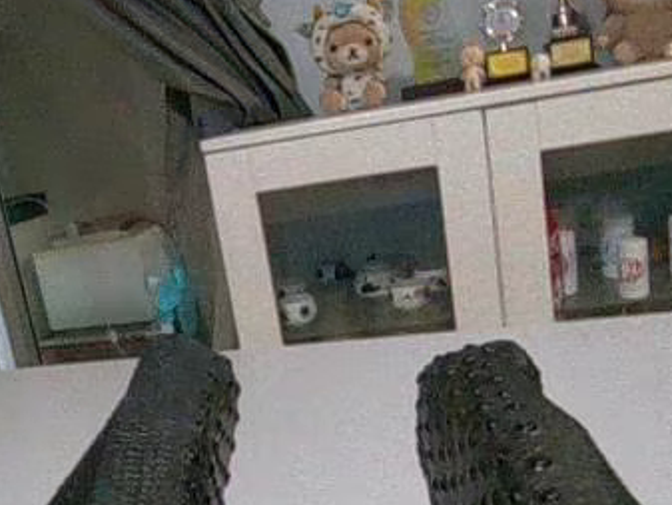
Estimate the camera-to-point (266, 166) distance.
107.1 cm
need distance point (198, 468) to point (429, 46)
127.5 cm
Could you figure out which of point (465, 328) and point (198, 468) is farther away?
point (465, 328)
